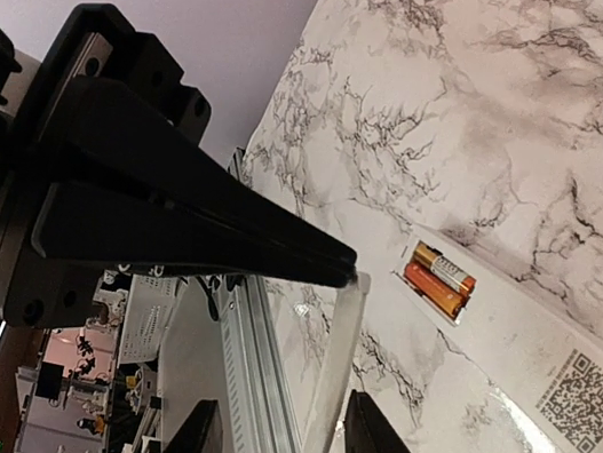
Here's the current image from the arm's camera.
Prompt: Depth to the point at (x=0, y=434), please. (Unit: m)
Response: 2.873

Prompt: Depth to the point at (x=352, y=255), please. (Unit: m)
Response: 0.099

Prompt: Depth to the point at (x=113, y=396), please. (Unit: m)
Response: 2.687

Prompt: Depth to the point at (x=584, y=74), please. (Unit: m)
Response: 0.143

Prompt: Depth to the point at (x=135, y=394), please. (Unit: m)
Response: 2.129

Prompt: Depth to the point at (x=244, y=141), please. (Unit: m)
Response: 0.714

